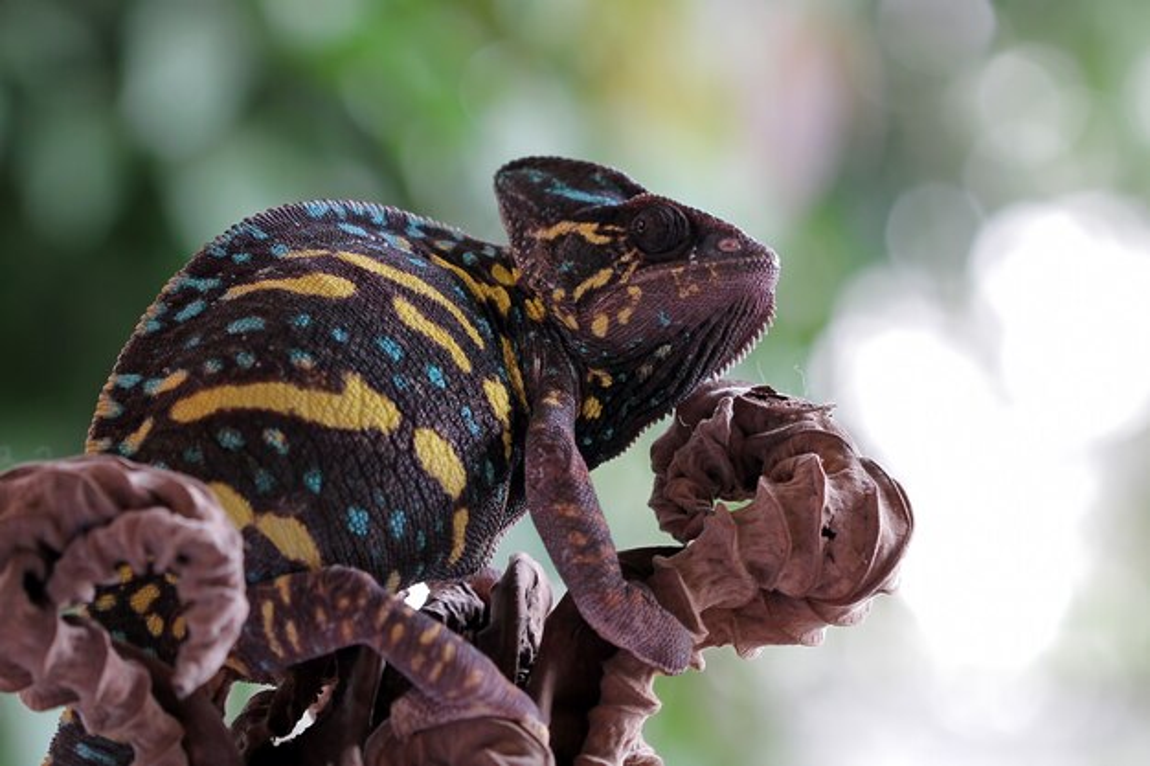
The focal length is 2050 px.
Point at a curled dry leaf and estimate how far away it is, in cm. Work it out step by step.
Position in the image: (779, 524)
Edge pixels: (691, 397), (840, 623)
Size in the image = √((840 − 691)² + (623 − 397)²) = 271 px
True size ≈ 4.5 cm
Depth = focal length × true size / size in the image = 2050 × 4.5 / 271 = 34.0 cm
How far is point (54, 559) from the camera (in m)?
0.28
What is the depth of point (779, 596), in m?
0.34
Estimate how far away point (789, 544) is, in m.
0.33
